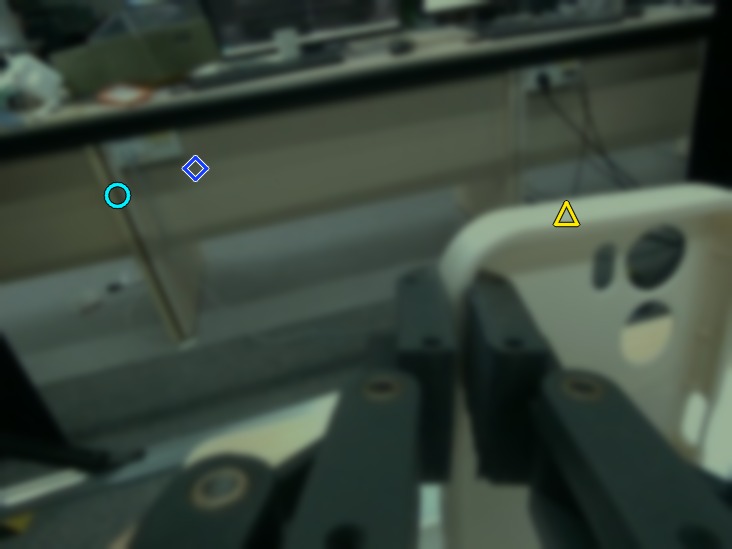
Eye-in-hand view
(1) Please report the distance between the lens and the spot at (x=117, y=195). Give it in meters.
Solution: 1.4 m
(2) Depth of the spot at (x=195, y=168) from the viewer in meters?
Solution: 1.4 m
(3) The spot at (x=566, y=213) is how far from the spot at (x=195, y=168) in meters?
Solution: 1.5 m
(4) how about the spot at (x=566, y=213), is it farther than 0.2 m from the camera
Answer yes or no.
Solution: no
